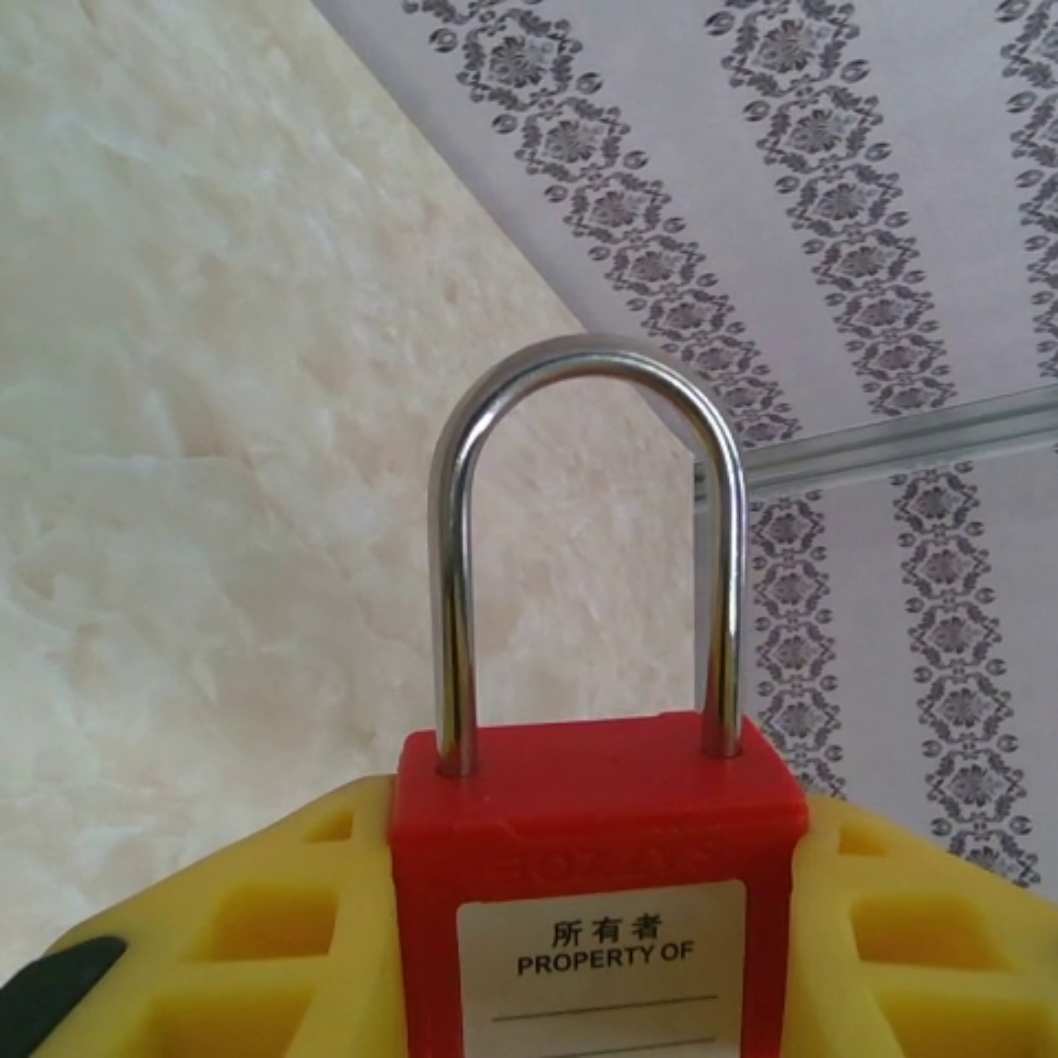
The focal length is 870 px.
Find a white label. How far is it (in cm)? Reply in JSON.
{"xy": [633, 970], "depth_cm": 8.1}
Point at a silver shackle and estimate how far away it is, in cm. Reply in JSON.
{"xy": [541, 364], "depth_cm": 7.7}
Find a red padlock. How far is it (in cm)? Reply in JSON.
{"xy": [594, 871], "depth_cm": 7.8}
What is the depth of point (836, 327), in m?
0.666
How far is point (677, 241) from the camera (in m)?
0.591
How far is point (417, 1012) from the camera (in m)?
0.079
